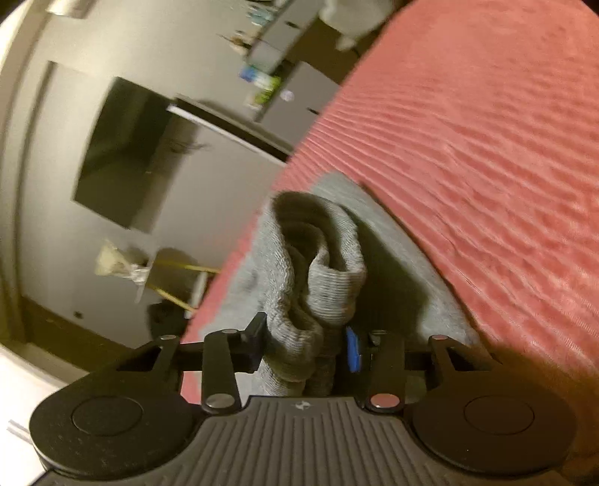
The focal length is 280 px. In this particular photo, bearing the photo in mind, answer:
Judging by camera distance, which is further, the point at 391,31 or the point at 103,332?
the point at 103,332

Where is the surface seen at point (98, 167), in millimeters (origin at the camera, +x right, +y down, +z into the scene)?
(-1494, -630, 1552)

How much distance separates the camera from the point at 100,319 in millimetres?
2340

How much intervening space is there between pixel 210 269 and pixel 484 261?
2220mm

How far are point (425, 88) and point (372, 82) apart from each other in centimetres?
15.5

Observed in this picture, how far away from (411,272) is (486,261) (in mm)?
53

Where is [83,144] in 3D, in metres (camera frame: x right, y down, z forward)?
(-1.623, -0.806, 1.457)

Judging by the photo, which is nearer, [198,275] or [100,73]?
[100,73]

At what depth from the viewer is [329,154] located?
16.38 inches

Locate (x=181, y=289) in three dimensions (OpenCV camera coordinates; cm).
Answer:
(-107.5, 30.7, 226.1)

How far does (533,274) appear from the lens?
122mm

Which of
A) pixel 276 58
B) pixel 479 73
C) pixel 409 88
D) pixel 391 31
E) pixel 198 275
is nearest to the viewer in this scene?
pixel 479 73

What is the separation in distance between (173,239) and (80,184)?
91.7cm

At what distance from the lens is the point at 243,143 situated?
1524 millimetres

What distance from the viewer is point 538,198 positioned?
13.1 centimetres

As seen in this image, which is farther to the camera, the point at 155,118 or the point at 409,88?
the point at 155,118

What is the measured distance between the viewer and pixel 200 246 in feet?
7.060

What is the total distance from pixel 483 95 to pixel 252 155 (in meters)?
1.820

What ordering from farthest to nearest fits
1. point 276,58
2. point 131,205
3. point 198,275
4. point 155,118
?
point 198,275, point 131,205, point 155,118, point 276,58

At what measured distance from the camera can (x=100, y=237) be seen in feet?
6.187

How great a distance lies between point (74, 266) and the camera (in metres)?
1.959

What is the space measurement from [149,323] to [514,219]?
2.538 metres

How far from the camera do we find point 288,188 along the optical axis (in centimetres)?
50.1
